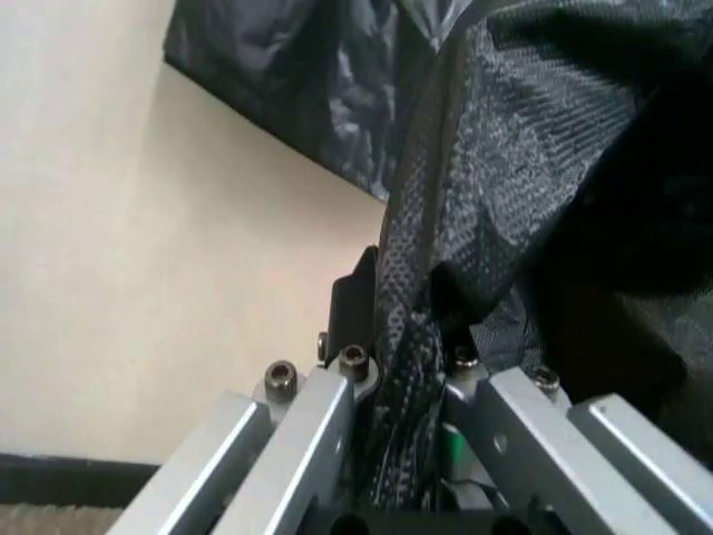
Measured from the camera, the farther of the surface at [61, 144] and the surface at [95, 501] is the surface at [95, 501].
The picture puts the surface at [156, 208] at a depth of 13.1 inches.
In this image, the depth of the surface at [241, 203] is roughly 14.3 inches.
